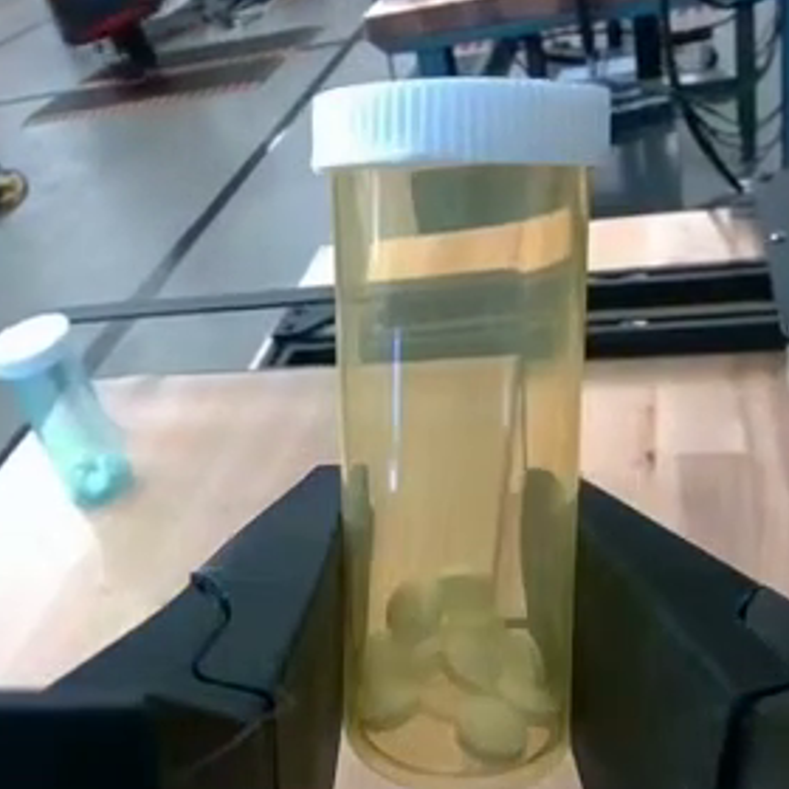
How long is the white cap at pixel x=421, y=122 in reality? It's about 1.1 inches long.
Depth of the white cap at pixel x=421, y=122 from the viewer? It's roughly 3.1 inches from the lens.
